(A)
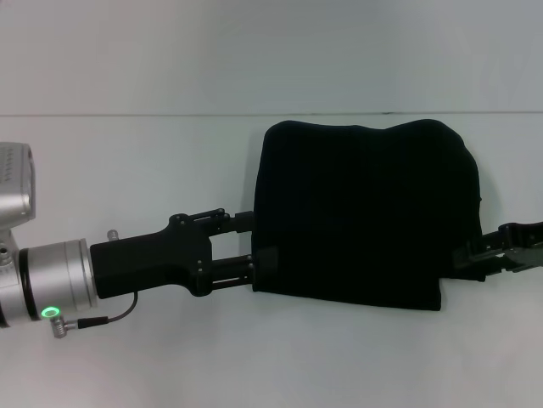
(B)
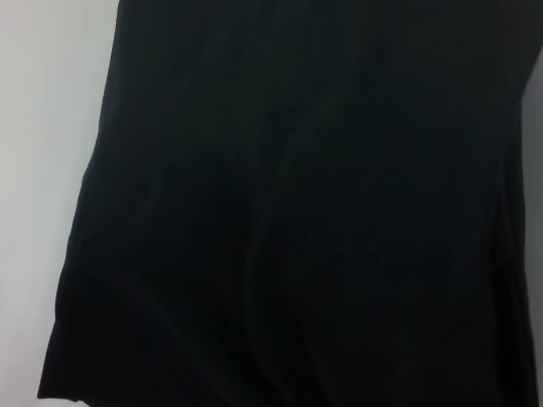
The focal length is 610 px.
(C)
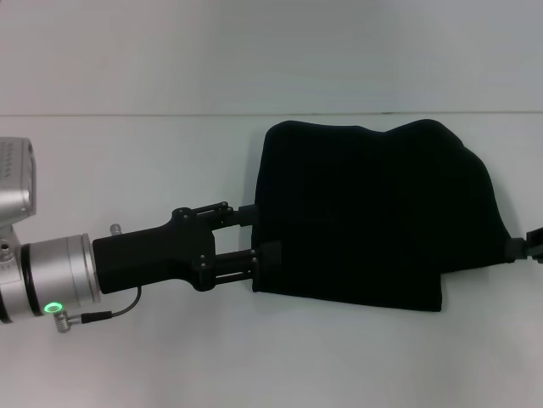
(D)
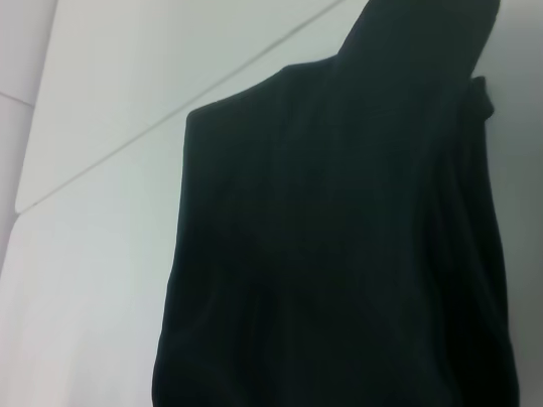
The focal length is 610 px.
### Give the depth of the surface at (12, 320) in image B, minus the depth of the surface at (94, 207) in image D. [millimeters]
-255mm

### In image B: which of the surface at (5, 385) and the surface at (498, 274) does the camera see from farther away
the surface at (5, 385)

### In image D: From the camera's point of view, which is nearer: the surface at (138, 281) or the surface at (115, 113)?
the surface at (138, 281)

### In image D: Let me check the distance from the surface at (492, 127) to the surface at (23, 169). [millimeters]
798mm

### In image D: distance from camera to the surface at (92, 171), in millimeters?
718mm

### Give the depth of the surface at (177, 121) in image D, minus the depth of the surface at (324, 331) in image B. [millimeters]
320mm

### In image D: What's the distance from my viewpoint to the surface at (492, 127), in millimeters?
297mm

